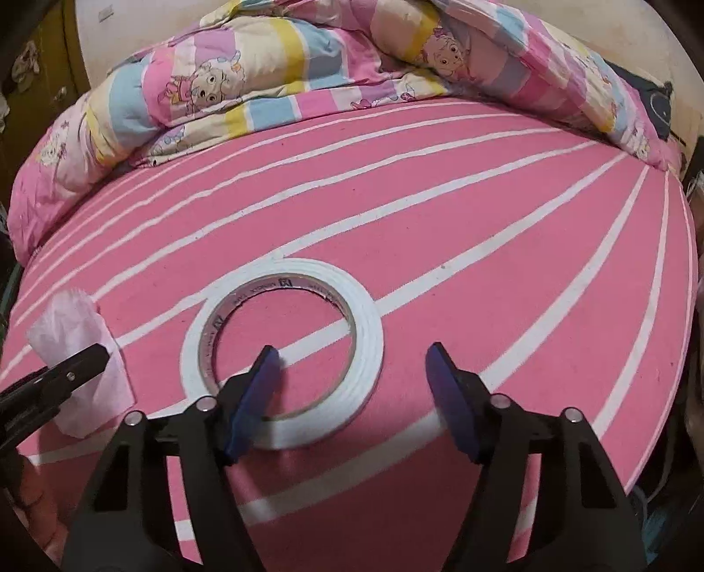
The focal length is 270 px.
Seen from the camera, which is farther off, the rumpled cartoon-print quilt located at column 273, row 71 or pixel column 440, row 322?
the rumpled cartoon-print quilt located at column 273, row 71
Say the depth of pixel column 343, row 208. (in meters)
0.191 meters
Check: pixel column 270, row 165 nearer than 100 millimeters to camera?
nope
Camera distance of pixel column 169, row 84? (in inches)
9.8 inches
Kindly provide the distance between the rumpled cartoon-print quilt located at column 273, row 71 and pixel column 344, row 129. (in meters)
0.161 meters
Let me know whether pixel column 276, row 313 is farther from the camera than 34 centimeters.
nope
